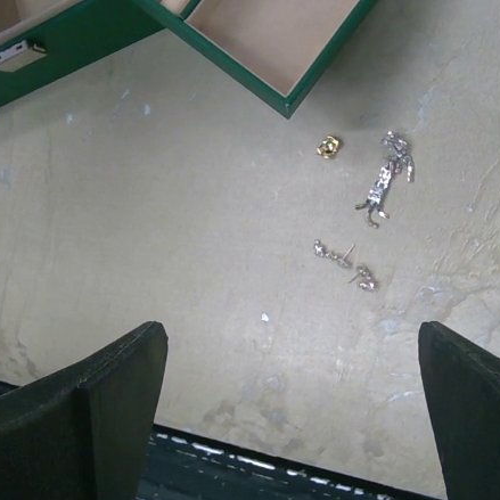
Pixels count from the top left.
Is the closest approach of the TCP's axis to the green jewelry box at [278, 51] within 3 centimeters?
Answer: Yes
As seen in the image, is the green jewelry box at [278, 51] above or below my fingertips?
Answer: The green jewelry box at [278, 51] appears above the fingertips in the image.
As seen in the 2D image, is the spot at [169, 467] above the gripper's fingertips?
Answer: No.
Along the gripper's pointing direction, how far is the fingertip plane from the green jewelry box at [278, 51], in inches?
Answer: Close to 6.1 inches.
